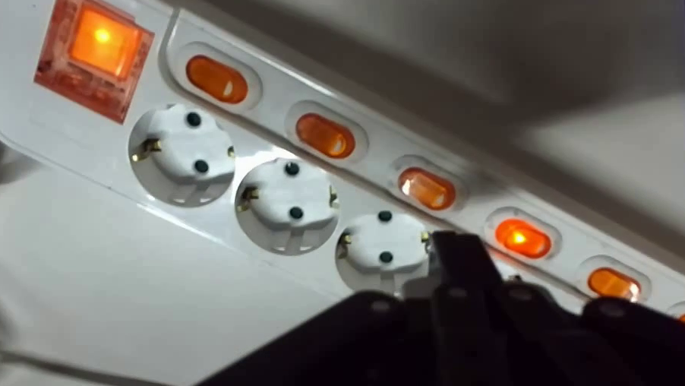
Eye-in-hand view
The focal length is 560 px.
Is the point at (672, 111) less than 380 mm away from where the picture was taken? Yes
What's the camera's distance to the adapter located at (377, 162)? That's 20.3 cm.
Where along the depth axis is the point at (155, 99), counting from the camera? I'd estimate 19.6 cm.
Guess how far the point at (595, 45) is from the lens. Roughly 21.5 cm.
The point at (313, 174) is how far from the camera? That's 21.8 cm.
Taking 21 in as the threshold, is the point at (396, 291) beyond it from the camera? No
